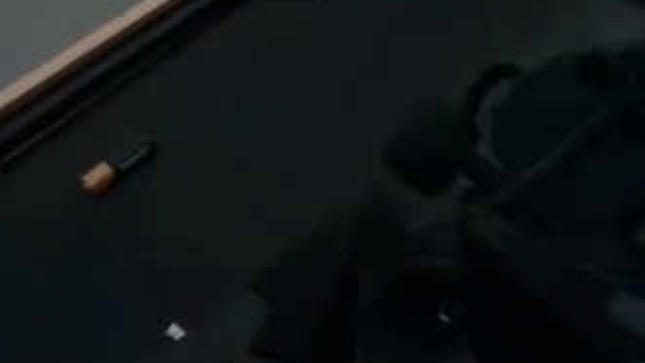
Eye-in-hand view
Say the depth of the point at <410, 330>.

About 0.395 meters.

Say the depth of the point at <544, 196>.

About 0.244 meters.

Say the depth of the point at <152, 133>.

About 0.418 meters.

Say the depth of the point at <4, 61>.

About 1.332 meters.

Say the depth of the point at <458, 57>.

About 0.484 meters.

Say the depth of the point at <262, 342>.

About 0.063 meters.

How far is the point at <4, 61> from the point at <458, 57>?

About 1.159 meters.

